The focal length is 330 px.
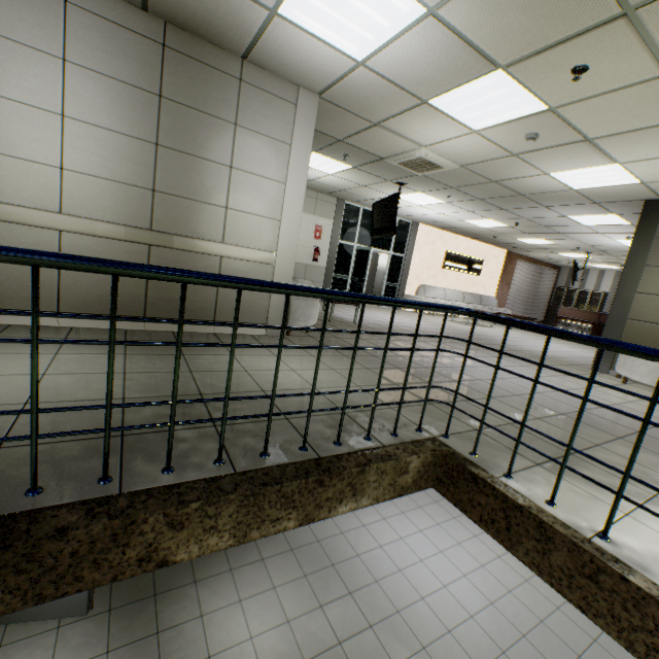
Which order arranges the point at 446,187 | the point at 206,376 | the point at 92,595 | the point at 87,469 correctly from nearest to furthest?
1. the point at 87,469
2. the point at 206,376
3. the point at 92,595
4. the point at 446,187

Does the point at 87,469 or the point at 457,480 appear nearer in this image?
the point at 87,469

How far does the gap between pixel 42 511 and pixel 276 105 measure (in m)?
4.59

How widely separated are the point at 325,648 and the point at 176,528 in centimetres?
415

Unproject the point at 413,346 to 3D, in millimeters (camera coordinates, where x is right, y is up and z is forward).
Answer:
(580, -117, 2275)

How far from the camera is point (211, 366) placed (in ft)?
10.4

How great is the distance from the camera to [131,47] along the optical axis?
3.34 m

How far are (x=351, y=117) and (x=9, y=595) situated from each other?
565 cm

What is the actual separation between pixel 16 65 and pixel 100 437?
3.58 meters

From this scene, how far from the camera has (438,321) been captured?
10781 millimetres

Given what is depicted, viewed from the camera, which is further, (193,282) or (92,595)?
(92,595)

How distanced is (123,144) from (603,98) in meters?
5.07

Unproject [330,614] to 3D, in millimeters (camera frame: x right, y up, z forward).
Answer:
(7, -3909, 4523)

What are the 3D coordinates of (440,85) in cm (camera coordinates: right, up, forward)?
(124, 274, 370)

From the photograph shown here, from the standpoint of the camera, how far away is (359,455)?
2.05 meters

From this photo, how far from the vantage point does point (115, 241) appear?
3.67 meters

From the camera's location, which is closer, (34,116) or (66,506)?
(66,506)

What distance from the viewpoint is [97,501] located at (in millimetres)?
1362

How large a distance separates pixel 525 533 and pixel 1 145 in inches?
203

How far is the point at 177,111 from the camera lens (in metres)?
3.67

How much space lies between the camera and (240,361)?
3.43 meters

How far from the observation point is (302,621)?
4.37m

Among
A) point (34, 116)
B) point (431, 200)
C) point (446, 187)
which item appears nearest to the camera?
point (34, 116)
